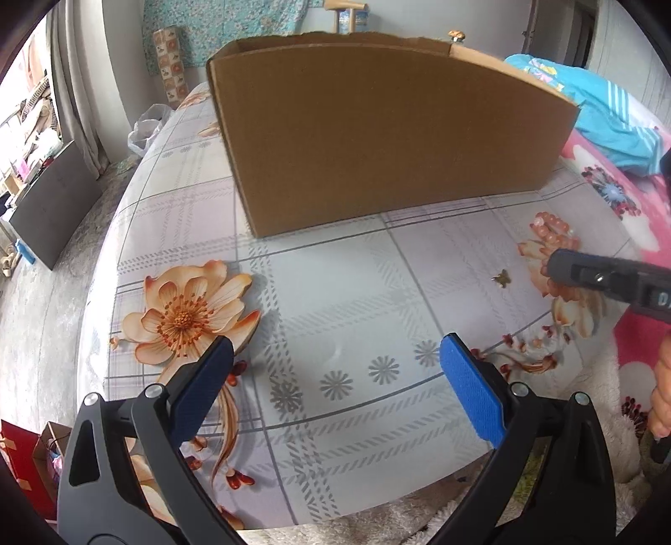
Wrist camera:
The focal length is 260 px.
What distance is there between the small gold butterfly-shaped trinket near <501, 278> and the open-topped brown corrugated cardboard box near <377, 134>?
Around 4.7 in.

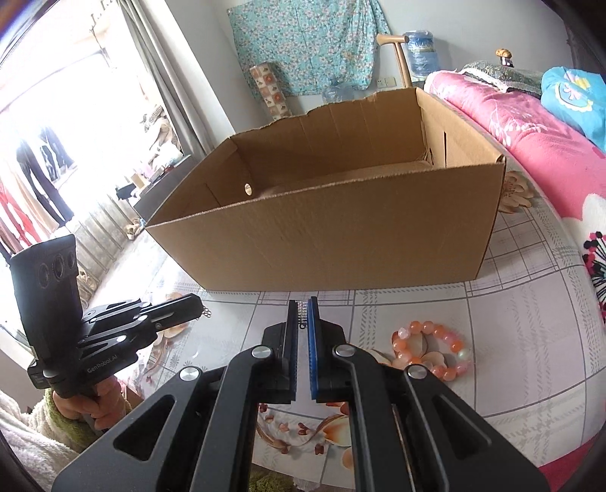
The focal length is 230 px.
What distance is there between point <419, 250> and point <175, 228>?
Around 7.7 in.

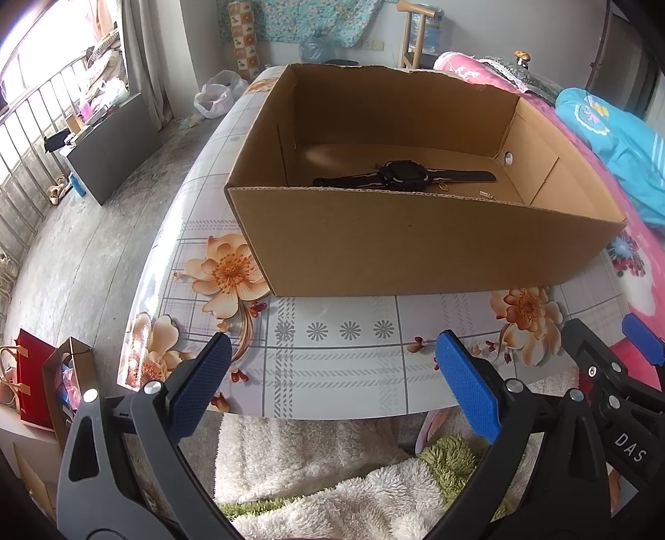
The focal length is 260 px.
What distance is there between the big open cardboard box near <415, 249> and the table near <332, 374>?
Around 4.0 in.

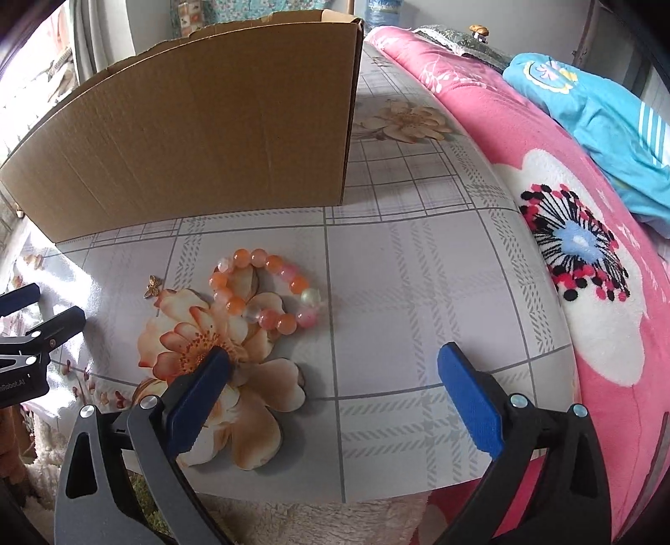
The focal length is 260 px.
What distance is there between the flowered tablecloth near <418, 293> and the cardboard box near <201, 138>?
Around 5.3 in.

